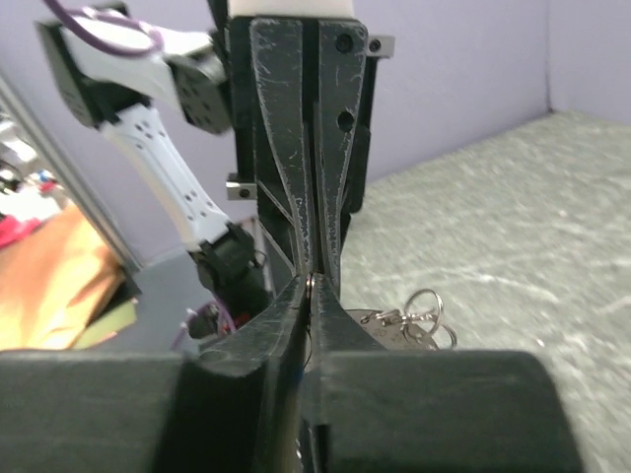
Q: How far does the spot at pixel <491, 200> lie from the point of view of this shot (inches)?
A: 26.9 in
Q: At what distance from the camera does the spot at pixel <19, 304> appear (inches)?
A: 29.3 in
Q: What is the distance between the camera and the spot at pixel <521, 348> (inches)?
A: 17.2 in
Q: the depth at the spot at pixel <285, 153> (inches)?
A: 6.5 in
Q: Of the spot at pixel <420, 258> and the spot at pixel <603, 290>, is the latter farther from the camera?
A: no
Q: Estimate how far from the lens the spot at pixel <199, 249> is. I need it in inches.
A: 20.8 in
